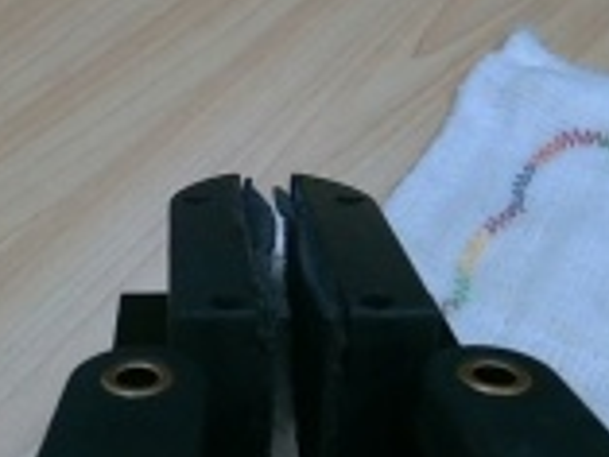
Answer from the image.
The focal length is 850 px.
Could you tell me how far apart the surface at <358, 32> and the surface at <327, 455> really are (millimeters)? 197 mm or so.
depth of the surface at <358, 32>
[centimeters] Estimated at 26.2 cm.
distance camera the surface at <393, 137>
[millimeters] Maybe 237 mm.
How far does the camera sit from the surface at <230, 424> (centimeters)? Its depth is about 8.2 cm.
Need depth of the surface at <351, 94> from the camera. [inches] Depth: 9.7 in.
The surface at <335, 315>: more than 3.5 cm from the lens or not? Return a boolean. True
